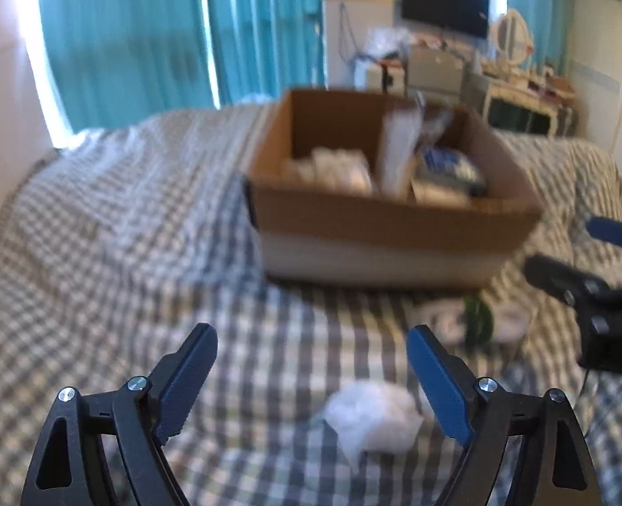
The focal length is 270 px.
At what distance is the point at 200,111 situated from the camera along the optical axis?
50.9cm

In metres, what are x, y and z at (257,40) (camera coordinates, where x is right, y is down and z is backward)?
(-0.416, -1.652, -1.628)

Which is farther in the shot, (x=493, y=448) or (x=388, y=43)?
(x=388, y=43)

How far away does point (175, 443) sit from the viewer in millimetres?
136

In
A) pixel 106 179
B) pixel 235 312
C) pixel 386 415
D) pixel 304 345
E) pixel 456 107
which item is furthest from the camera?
pixel 106 179

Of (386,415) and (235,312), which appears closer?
(386,415)

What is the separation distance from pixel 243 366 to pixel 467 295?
0.646 ft

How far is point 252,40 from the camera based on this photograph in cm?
162.8

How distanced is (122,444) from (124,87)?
4.948 feet

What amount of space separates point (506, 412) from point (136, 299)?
0.26 metres

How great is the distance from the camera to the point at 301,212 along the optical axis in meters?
0.16

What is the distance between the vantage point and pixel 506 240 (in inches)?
6.54

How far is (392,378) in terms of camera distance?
0.528 ft

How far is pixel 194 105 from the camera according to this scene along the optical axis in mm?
1636

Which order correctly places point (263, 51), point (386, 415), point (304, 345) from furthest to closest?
point (263, 51) > point (304, 345) > point (386, 415)

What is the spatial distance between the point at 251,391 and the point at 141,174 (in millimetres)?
345

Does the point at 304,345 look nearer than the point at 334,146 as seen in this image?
Yes

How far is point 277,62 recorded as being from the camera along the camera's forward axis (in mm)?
1770

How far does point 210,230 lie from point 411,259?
19.1cm

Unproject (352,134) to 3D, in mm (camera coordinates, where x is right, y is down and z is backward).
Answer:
(49, -140, -299)

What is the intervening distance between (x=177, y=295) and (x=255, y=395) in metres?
0.11

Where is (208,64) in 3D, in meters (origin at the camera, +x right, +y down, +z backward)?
(-0.812, -1.502, -1.693)

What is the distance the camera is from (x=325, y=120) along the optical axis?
28.9 cm
